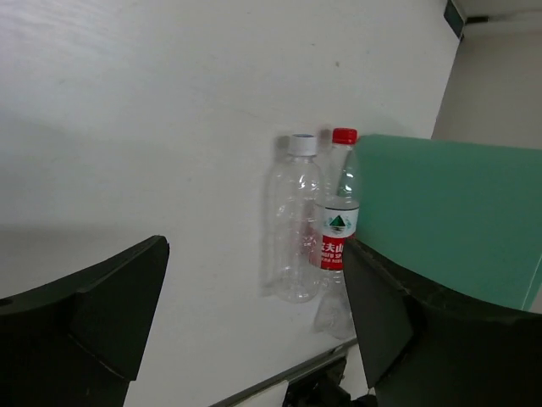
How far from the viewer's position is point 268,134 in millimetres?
382

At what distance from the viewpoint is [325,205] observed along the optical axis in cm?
46.5

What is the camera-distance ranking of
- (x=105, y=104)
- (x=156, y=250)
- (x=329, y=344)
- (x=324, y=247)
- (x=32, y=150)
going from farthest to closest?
(x=329, y=344) → (x=324, y=247) → (x=105, y=104) → (x=32, y=150) → (x=156, y=250)

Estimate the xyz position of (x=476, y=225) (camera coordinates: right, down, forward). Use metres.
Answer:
(0.238, 0.021, 0.371)

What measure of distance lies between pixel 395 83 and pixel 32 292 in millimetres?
586

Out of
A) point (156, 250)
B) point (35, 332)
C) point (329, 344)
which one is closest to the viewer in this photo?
point (35, 332)

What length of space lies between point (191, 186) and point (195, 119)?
0.065 metres

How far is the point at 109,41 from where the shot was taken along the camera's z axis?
9.66 inches

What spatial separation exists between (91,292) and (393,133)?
59.6 cm

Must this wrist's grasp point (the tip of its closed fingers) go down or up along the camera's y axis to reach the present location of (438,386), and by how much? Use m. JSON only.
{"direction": "down", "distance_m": 0.021}

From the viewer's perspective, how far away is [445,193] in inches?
15.64

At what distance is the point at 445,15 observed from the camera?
61.1 cm

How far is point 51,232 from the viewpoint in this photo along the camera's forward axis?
25.4 cm

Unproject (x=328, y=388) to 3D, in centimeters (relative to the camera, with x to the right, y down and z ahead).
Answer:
(11.9, 34.0, 61.7)

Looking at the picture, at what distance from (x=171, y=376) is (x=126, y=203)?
22.1 centimetres

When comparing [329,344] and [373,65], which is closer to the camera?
[373,65]

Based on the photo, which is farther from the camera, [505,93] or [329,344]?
[505,93]

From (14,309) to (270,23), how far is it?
13.81 inches

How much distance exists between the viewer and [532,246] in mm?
332

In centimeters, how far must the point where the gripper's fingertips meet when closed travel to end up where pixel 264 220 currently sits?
27.0

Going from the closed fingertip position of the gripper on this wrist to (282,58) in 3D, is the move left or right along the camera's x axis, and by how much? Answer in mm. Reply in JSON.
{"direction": "right", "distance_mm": 25}

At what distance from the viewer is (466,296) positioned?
0.083 metres

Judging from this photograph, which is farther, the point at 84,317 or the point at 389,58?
the point at 389,58

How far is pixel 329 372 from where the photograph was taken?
669 mm

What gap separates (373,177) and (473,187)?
126 mm

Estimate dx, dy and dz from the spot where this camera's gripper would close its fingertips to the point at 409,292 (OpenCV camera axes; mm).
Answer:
(42, 5, -65)

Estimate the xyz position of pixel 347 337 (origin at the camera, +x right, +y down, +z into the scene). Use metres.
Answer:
(0.175, 0.274, 0.698)
